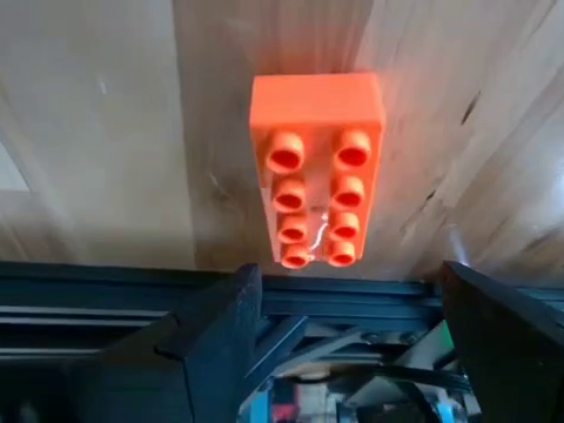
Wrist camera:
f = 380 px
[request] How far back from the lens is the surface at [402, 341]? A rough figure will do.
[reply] 0.20 m
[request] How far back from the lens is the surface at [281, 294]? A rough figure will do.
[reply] 0.19 m
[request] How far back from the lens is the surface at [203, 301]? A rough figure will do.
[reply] 0.08 m
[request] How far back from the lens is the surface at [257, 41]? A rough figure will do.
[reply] 0.10 m
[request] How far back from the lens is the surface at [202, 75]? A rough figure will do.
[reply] 0.10 m
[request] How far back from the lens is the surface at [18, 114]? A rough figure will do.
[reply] 0.12 m
